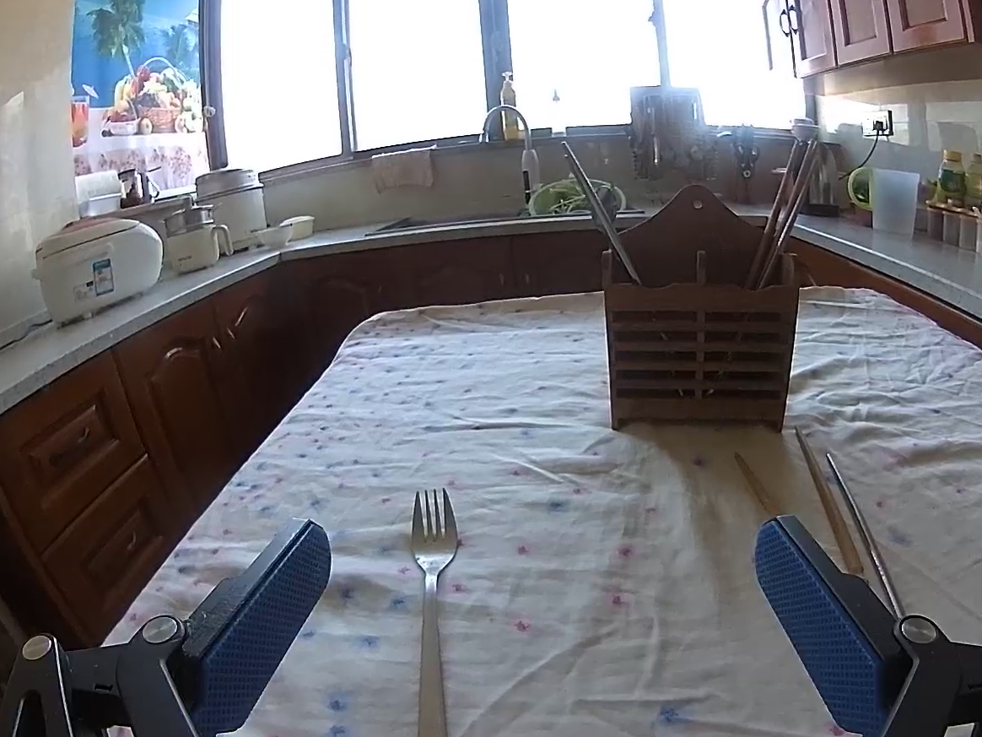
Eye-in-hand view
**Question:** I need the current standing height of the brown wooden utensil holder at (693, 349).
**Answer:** Its top is 157 millimeters up.

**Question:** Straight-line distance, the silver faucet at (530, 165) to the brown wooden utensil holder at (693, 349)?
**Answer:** Looks like 1498 millimeters.

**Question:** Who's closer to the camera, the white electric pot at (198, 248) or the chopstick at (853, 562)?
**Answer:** The chopstick, by the look of it.

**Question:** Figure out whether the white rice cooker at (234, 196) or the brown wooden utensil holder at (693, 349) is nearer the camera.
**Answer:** The brown wooden utensil holder, by the look of it.

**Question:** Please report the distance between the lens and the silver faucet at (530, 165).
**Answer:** I'd say 1699 millimeters.

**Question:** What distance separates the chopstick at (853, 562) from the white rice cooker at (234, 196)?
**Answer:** That's roughly 1921 millimeters.

